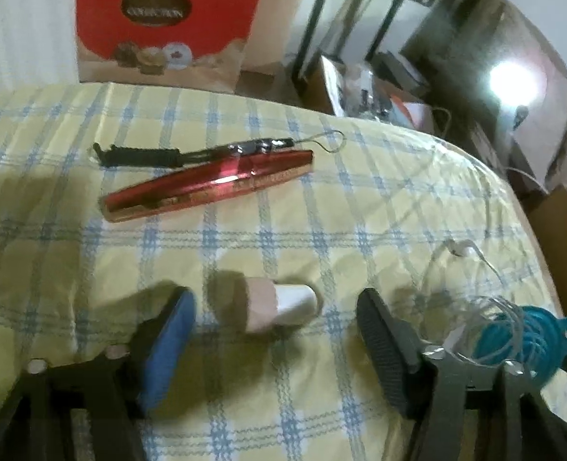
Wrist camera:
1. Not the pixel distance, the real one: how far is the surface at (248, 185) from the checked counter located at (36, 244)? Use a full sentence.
Measured point to point, the surface at (248, 185) and the checked counter located at (36, 244) are 0.116 meters apart.
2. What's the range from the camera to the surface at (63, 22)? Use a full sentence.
The estimated depth of the surface at (63, 22) from the camera is 0.229 meters.
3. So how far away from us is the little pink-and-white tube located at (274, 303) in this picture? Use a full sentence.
Looking through the camera, the little pink-and-white tube located at (274, 303) is about 0.119 meters away.
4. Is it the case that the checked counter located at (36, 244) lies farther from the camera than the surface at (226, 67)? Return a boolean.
False
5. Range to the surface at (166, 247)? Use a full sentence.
The estimated depth of the surface at (166, 247) from the camera is 0.131 meters.
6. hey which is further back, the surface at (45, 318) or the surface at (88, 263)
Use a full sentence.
Of the surface at (45, 318) and the surface at (88, 263), the one farther from the camera is the surface at (88, 263).
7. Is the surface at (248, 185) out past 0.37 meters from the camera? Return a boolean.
False
